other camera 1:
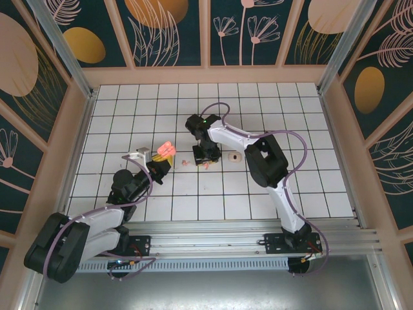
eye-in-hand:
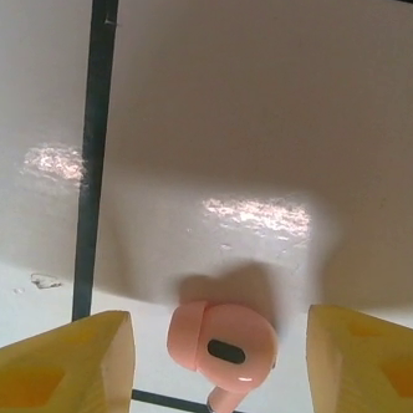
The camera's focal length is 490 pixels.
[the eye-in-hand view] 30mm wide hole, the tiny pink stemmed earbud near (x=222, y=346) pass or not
yep

